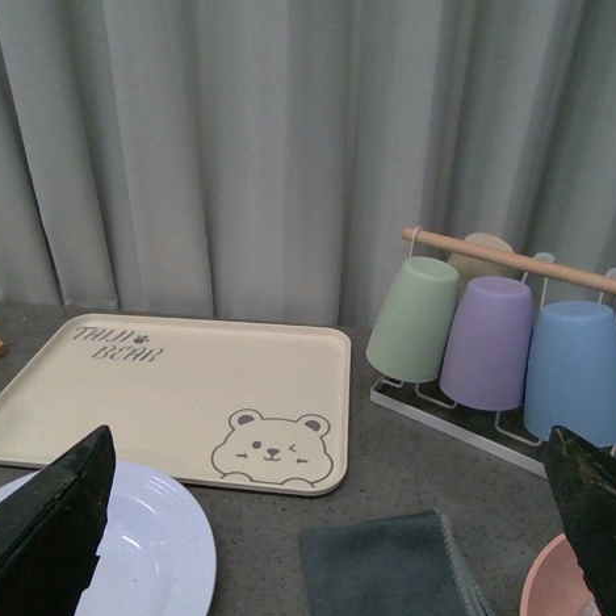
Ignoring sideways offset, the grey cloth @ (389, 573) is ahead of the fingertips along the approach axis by 16.7 cm.
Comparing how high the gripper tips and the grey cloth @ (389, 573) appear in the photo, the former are higher.
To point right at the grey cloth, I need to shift 7.6 cm right and 28.8 cm down.
